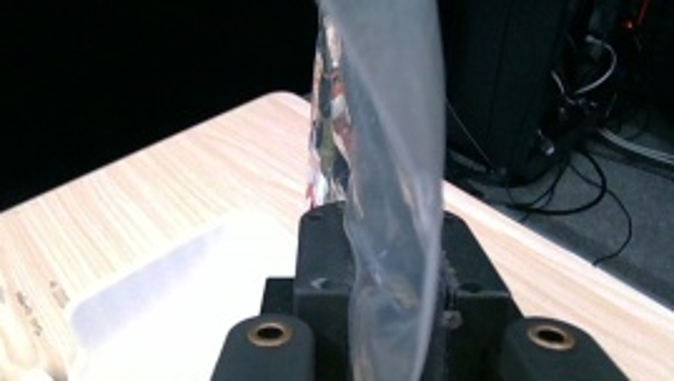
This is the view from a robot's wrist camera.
Prompt: Of the surface at 602,144 and the surface at 499,66, which lies nearer to the camera?
Response: the surface at 499,66

Prompt: Let me know the depth of the surface at 512,63. Answer in m.
Response: 1.31 metres

Prompt: What's the length of the vector from the surface at 612,254 to the surface at 582,131, in m?
Response: 0.39 metres

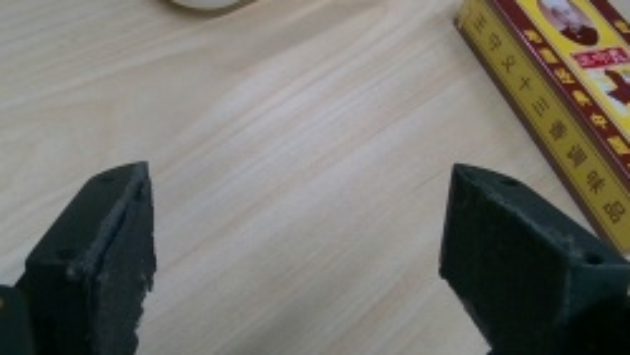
Prompt: Of the surface at 414,343 and the surface at 273,11, which lies nearer to the camera?
Response: the surface at 414,343

Prompt: Let me know the depth of the surface at 313,247. Answer in m.
Response: 0.17 metres

Prompt: What's the length of the vector from the surface at 505,217 to the surface at 414,343, in m?
Response: 0.09 metres

